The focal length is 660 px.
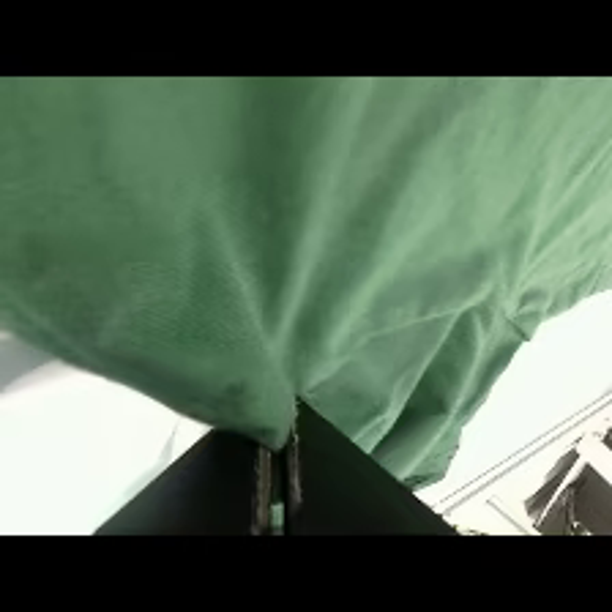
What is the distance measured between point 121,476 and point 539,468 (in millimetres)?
443

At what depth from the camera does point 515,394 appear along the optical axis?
0.382 meters

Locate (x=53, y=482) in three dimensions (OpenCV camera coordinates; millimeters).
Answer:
(-57, 41, 162)

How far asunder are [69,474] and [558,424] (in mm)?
432

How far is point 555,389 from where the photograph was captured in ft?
1.432

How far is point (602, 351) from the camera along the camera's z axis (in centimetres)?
46.0

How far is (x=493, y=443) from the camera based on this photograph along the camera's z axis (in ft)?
1.347

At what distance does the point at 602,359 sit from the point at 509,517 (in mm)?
137

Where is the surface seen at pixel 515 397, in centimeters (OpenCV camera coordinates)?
(13.5, 4.7, 38.5)

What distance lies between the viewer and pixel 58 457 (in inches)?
6.25

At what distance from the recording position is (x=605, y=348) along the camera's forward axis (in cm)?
46.0

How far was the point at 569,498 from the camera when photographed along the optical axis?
636 mm

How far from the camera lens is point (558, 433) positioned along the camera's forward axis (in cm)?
51.2

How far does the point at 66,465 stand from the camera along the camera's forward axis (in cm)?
16.2

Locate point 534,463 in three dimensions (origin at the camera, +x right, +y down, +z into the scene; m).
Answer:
(0.189, 0.111, 0.497)
